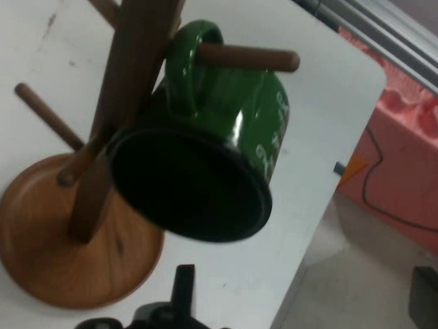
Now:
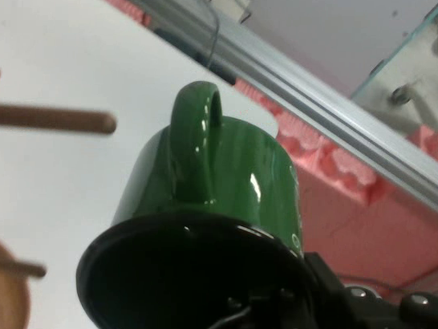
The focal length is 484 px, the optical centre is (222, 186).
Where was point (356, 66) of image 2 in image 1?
out of view
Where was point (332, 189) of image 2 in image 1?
[430, 148]
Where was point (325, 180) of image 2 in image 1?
[423, 137]
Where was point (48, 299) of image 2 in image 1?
hidden
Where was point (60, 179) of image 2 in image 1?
hidden
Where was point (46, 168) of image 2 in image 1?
hidden
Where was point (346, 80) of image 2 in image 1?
out of view
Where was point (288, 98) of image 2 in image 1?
[392, 50]
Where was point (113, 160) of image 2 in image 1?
hidden
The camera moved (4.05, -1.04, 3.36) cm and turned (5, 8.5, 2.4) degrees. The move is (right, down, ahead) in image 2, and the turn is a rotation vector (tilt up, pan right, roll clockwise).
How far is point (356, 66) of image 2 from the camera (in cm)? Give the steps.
Same point in image 1: out of view, so can't triangulate
Depth ~ 100.5 cm
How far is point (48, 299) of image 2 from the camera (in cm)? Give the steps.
Same point in image 1: hidden, so can't triangulate
Depth ~ 42.8 cm
